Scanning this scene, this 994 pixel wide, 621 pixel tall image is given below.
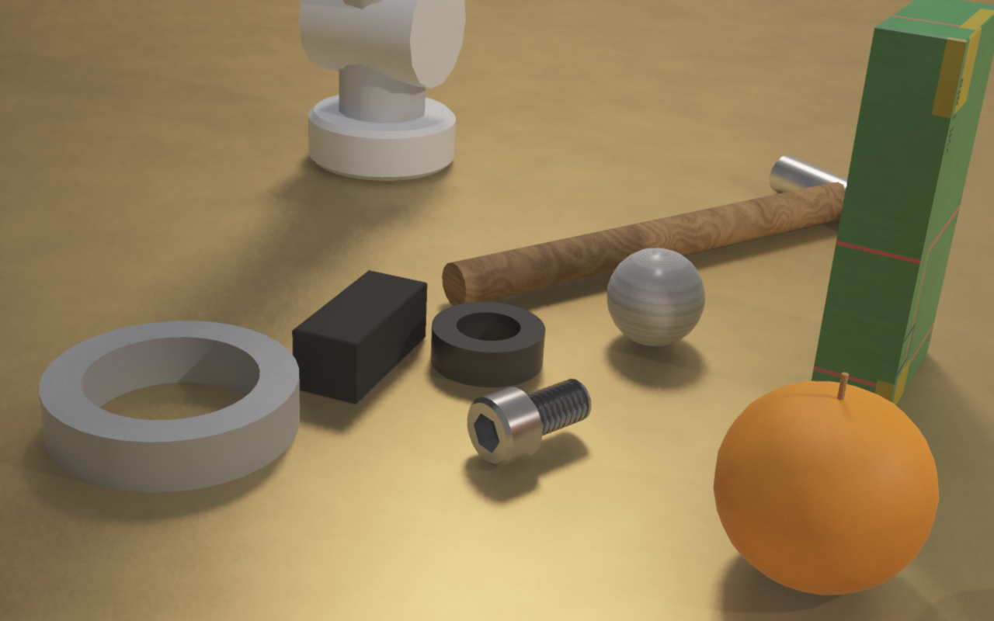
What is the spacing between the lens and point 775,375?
64.2cm

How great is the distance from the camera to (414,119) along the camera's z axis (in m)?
0.88

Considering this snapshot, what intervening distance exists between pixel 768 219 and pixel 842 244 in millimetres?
210

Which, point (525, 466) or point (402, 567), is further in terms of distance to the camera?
point (525, 466)

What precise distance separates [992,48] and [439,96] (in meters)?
0.54

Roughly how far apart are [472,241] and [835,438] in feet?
1.21

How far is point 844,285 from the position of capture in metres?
0.59

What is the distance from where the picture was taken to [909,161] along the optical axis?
0.56m

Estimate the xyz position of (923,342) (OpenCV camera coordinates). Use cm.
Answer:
(21.7, 1.6, 65.1)

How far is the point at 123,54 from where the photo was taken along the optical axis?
112.8cm

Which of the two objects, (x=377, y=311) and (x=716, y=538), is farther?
(x=377, y=311)

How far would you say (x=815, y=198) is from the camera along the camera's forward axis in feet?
2.68

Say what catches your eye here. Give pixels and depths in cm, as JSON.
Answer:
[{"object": "ball", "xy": [655, 296], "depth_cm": 63.4}]

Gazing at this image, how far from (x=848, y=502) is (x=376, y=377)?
0.811 feet

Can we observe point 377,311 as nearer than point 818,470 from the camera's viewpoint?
No

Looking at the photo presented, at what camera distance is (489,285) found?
68.7 cm

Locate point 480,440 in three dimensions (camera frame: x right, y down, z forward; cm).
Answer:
(-0.7, 5.6, 55.4)

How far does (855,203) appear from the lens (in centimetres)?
57.5
